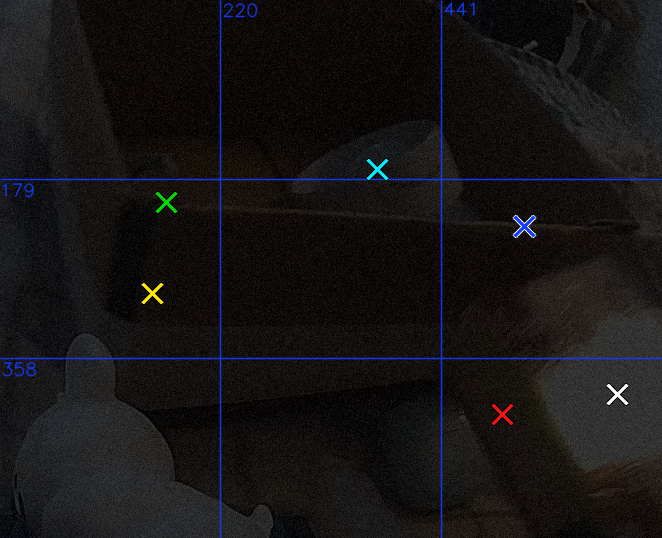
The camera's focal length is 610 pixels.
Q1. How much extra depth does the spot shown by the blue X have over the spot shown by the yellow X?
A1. Approximately 4.5 cm.

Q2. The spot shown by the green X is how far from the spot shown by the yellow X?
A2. Approximately 2.8 cm.

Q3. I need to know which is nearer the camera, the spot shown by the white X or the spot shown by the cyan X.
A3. The spot shown by the white X.

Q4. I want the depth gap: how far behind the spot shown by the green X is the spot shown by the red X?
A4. Approximately 2.8 cm.

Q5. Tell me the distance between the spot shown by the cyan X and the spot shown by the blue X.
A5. Approximately 8.9 cm.

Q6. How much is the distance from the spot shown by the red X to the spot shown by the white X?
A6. Approximately 4.3 cm.

